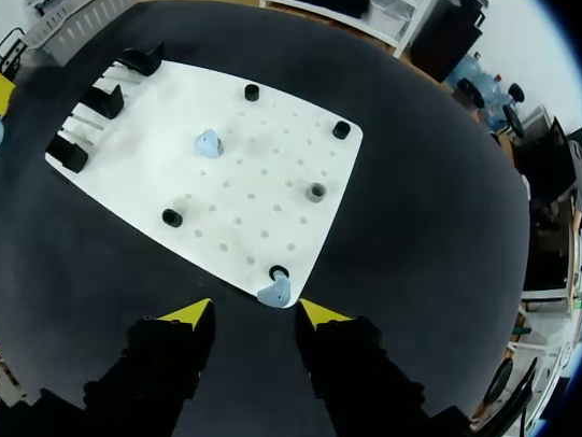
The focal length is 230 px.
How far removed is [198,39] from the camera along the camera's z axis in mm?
194

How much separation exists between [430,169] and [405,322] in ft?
0.479

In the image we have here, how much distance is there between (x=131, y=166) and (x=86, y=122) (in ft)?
0.325

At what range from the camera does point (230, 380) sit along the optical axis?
0.433 feet

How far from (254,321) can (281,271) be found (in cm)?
4.2

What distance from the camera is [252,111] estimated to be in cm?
17.3

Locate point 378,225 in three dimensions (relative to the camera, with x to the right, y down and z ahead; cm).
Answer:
(7.0, 0.5, 17.3)

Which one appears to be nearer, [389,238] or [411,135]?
[389,238]

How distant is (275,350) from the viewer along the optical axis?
0.467 ft

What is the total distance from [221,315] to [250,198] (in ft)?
0.279

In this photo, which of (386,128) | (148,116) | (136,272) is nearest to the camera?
(136,272)

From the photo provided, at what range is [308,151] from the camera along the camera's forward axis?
17.2 cm

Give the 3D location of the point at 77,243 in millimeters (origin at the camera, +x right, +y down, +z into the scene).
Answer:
(-180, 22, 130)

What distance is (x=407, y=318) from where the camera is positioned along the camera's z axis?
0.162 meters

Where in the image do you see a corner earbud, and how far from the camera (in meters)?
(274, 289), 0.117 meters

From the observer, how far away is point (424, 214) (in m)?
0.183

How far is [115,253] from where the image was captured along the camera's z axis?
13.6cm

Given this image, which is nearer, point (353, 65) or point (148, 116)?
point (148, 116)
